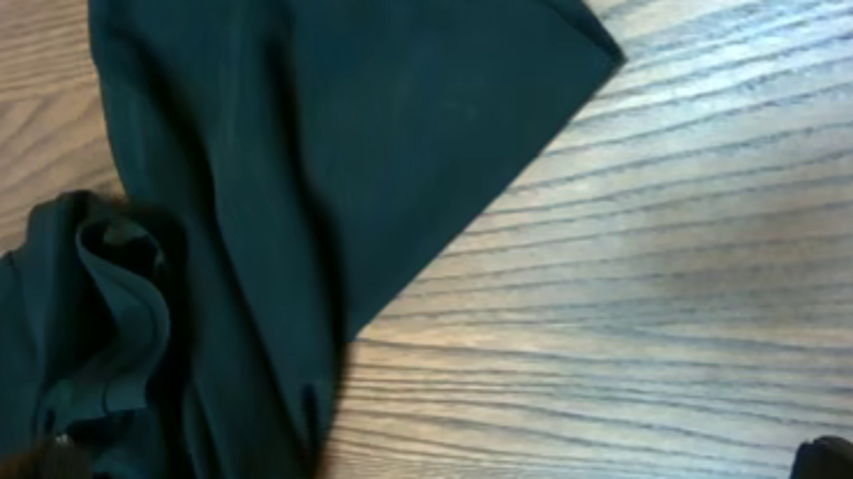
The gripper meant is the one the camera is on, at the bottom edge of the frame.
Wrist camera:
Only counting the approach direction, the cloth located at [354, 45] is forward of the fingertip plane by 0.227 m.
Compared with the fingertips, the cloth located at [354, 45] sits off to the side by 0.034 m left.
